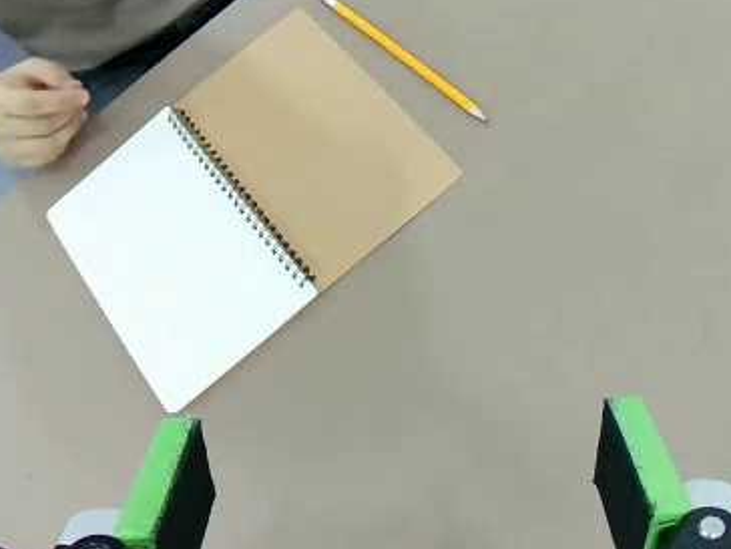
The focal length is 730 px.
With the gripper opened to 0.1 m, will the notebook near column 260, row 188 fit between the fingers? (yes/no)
No

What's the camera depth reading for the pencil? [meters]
0.596 m

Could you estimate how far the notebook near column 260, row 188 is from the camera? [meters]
0.559 m

